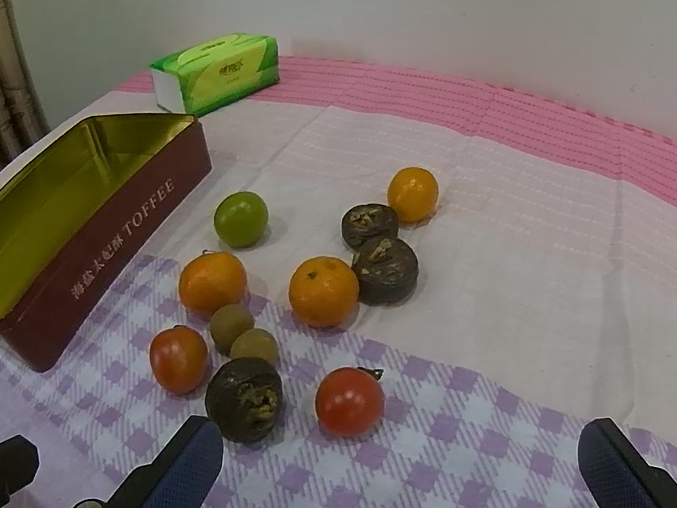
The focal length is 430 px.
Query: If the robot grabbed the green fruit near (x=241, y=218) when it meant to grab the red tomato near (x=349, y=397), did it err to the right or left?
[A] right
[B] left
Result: B
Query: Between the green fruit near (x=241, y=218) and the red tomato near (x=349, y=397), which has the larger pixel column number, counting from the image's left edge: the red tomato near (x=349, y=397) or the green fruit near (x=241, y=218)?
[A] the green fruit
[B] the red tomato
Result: B
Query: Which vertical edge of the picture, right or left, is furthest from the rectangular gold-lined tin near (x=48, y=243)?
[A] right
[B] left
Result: A
